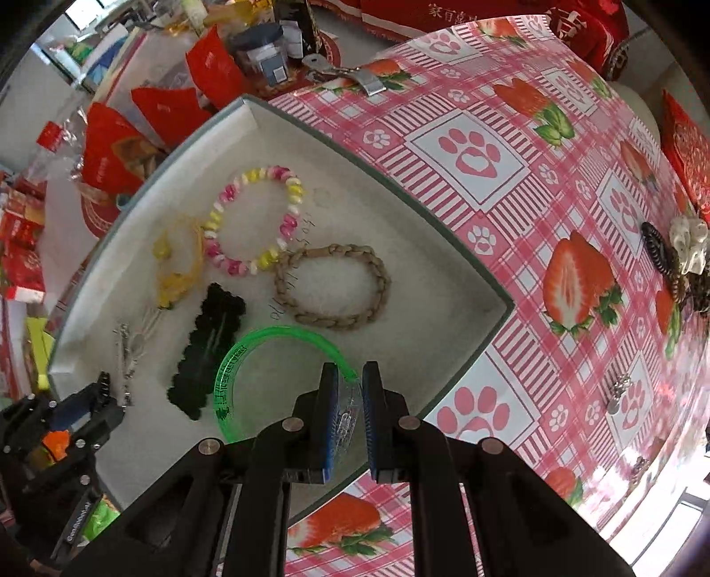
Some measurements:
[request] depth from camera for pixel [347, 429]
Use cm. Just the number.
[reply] 12.2
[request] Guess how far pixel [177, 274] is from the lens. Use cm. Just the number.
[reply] 15.1
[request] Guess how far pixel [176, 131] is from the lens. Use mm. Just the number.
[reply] 267
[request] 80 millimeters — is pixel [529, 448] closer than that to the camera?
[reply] No.
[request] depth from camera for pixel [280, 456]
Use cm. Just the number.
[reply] 6.3
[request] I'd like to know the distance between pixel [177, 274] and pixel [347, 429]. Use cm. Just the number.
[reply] 13.8
